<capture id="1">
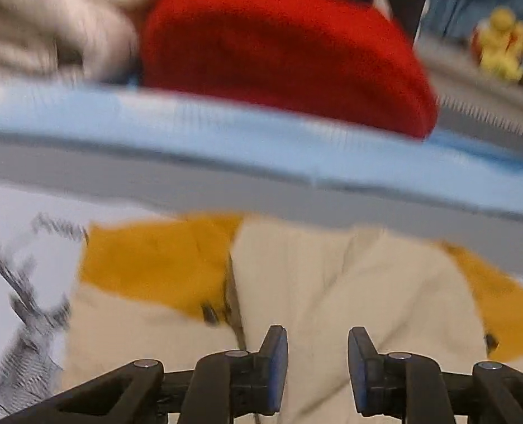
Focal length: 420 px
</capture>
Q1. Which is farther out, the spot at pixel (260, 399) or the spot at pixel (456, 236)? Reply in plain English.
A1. The spot at pixel (456, 236) is more distant.

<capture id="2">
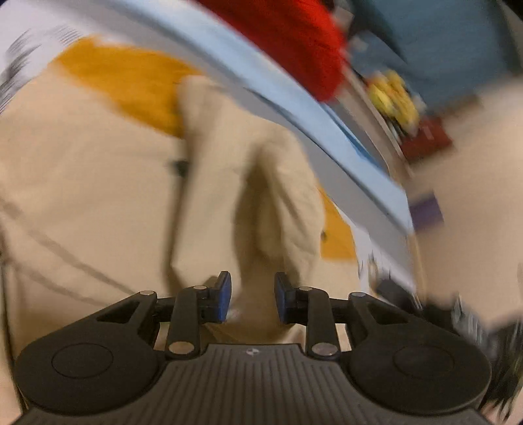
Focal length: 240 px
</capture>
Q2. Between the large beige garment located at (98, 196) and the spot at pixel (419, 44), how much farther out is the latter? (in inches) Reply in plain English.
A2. It's 37.8 inches deeper.

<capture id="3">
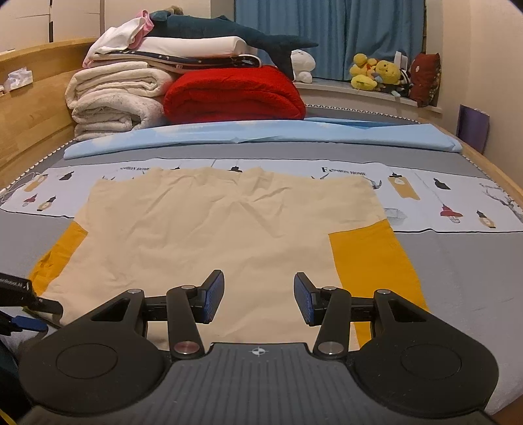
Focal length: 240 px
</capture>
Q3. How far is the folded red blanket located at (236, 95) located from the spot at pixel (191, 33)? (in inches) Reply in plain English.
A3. I get 17.9 inches.

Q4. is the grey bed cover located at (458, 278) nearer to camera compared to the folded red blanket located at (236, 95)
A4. Yes.

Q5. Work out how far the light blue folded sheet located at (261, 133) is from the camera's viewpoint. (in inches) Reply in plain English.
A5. It's 32.5 inches away.

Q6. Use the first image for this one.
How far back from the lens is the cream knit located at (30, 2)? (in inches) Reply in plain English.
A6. Around 21.5 inches.

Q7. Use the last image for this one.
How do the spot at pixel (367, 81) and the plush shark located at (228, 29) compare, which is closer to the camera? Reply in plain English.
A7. The plush shark located at (228, 29) is closer to the camera.

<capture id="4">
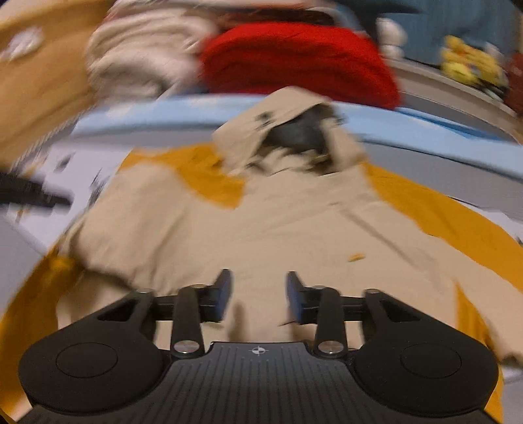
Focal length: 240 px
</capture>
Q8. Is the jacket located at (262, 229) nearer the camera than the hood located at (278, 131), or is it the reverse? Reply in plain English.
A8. Should be the jacket.

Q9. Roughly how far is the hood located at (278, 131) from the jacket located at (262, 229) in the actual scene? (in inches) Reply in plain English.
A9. Around 7.6 inches.

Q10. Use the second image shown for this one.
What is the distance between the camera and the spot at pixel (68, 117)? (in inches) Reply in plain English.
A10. It's 6.4 inches away.

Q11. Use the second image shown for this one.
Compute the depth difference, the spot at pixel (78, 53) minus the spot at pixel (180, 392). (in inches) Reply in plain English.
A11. The gap is 4.9 inches.

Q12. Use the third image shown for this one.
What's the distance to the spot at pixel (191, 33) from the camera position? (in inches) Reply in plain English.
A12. It's roughly 33.7 inches from the lens.

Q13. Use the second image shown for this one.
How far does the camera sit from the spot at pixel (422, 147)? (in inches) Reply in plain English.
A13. It's roughly 44.8 inches from the lens.

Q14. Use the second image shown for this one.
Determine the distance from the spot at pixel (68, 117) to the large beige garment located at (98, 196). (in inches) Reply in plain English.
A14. They're about 3.6 inches apart.

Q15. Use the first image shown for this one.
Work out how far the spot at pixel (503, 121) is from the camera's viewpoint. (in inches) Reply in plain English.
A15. The camera is 46.3 inches from the spot at pixel (503, 121).

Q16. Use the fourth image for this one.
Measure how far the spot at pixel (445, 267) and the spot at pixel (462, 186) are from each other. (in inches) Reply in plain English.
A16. Around 10.4 inches.

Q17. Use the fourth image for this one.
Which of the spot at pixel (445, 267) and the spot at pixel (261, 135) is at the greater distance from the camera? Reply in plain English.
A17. The spot at pixel (261, 135) is the farther one.

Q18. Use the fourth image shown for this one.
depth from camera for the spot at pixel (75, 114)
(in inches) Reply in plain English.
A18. Approximately 30.5 inches.

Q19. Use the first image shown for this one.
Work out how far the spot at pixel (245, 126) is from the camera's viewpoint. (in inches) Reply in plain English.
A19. Maybe 25.0 inches.

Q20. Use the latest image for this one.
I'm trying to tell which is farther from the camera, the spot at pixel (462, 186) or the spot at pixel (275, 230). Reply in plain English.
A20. The farther one is the spot at pixel (462, 186).

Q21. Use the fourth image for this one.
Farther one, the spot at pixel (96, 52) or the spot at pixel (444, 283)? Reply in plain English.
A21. I'd go with the spot at pixel (96, 52).

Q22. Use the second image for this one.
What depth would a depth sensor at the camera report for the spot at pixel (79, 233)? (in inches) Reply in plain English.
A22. 5.8 inches from the camera.

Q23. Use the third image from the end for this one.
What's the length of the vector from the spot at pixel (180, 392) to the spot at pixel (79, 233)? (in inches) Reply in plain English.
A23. About 6.1 inches.

